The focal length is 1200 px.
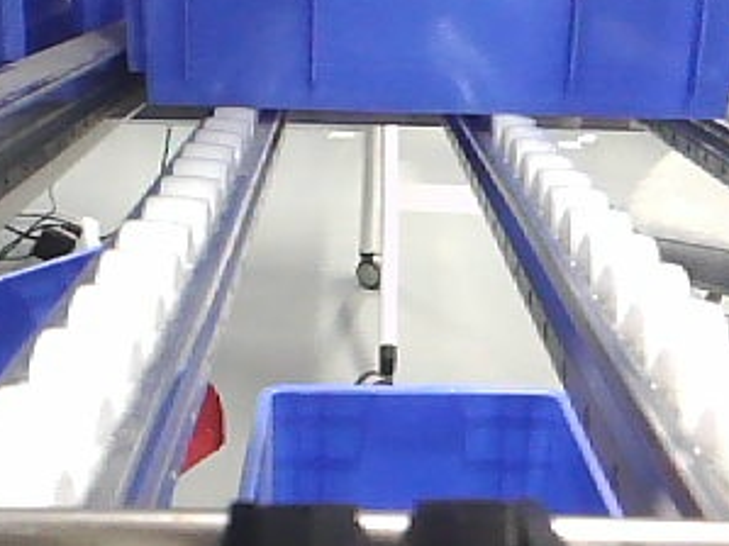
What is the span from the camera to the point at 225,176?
531 mm

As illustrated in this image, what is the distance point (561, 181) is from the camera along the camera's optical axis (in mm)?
507

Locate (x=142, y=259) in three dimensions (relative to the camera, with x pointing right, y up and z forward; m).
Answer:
(-0.070, 0.004, 0.381)

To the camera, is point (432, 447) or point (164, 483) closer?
point (164, 483)

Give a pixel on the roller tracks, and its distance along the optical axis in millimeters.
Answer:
(598,276), 399 millimeters

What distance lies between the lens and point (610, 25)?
0.64 metres

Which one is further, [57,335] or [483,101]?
[483,101]

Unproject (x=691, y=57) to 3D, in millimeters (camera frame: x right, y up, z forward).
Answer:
(176, 117, 648)

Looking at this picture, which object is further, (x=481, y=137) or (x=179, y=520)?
(x=481, y=137)

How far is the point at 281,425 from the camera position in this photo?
111.8 cm

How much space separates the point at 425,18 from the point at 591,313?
29.9 cm

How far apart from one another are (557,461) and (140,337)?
2.666 feet

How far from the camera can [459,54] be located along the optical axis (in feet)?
2.12

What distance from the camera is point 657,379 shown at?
316 mm

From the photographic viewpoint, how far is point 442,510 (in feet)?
0.36

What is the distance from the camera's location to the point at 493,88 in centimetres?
65.2

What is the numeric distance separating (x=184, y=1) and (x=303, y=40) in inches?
2.58

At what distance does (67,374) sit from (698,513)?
0.487 feet
